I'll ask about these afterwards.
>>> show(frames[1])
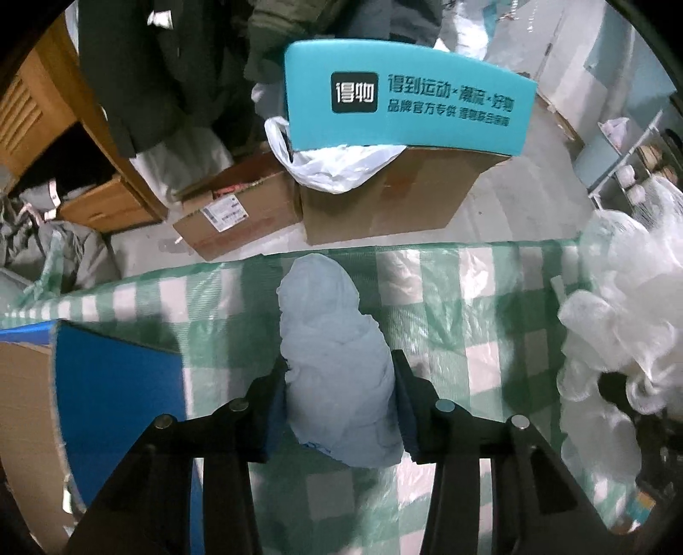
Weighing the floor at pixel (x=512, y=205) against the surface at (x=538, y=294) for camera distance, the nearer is the surface at (x=538, y=294).
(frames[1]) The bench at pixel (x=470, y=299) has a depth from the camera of 16.9 cm.
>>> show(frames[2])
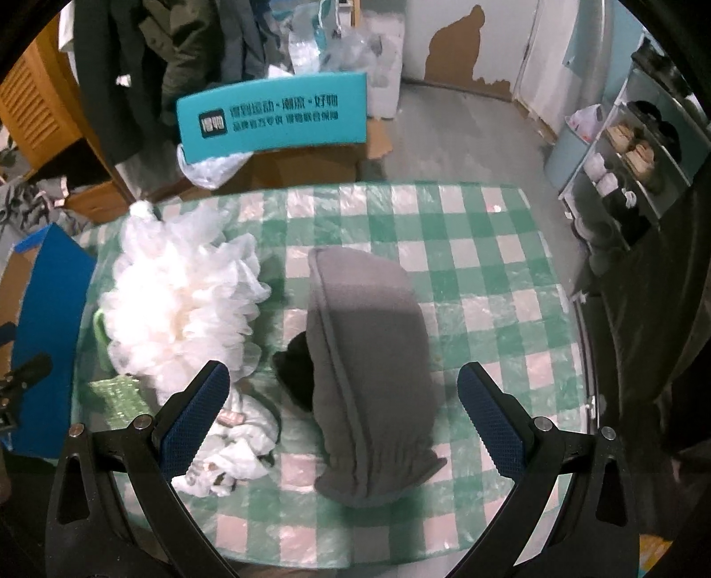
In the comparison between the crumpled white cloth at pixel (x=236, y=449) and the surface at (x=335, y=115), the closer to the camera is the crumpled white cloth at pixel (x=236, y=449).
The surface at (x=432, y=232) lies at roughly 29.4 cm from the camera.
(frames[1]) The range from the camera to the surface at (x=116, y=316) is 16.7 cm.
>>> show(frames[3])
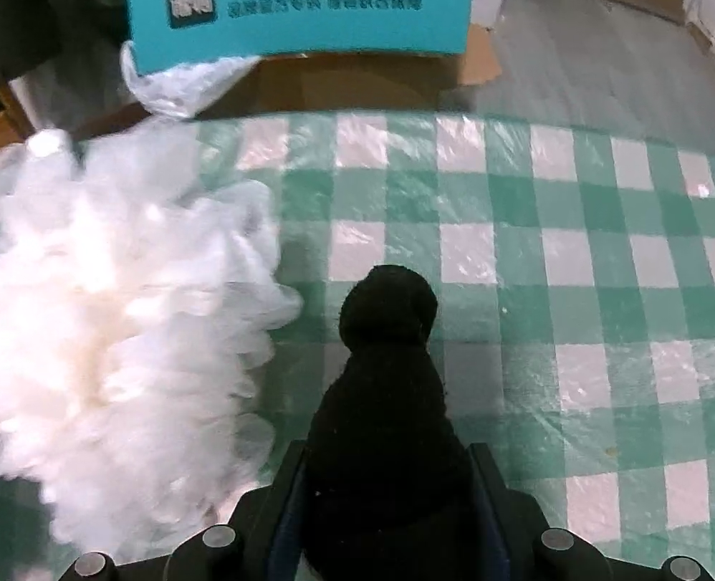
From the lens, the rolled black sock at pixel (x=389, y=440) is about 9.5 cm away.
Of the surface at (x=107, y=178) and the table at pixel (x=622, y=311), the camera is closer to the surface at (x=107, y=178).
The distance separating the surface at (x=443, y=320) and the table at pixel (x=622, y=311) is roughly 10.6 cm.
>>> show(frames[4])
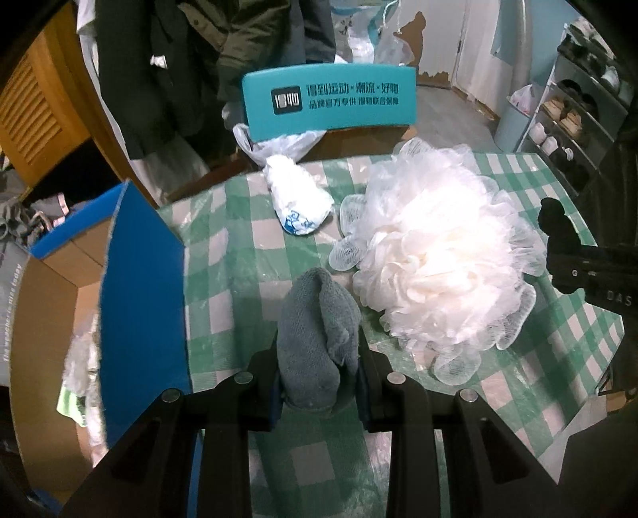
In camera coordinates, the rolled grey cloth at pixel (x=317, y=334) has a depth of 8.2 cm.
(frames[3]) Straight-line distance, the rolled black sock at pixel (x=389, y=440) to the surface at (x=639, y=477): 17.1 cm.
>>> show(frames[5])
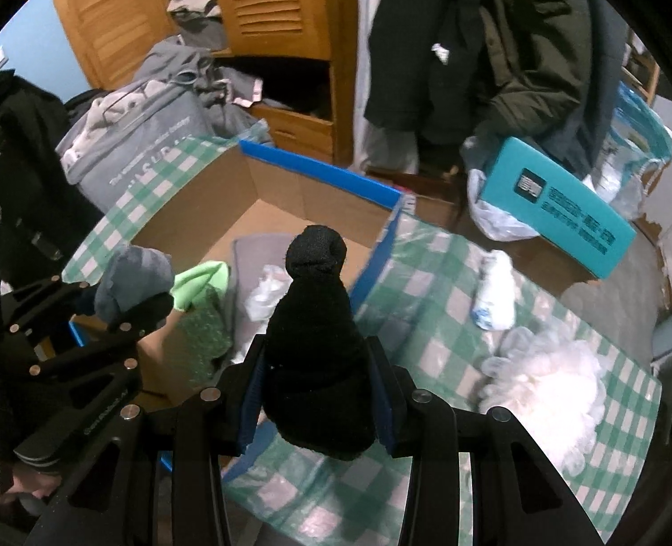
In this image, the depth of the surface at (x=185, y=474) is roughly 4.2 cm.
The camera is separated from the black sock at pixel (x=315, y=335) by 9.9 cm.
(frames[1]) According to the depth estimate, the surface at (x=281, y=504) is 11.8 cm from the camera.
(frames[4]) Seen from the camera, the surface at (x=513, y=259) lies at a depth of 12.4 cm.
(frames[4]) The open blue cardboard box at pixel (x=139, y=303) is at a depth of 14.3 cm.
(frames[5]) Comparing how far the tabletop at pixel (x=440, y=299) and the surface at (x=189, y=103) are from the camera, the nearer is the tabletop at pixel (x=440, y=299).
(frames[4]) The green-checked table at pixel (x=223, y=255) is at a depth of 22.4 cm.
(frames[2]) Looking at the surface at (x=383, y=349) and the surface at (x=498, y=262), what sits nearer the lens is the surface at (x=383, y=349).
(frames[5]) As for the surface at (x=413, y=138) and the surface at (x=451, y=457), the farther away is the surface at (x=413, y=138).
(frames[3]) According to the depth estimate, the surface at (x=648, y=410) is 19.3 cm from the camera.
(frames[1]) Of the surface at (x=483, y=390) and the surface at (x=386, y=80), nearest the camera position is the surface at (x=483, y=390).
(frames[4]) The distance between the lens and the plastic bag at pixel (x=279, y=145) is 40.4 cm.
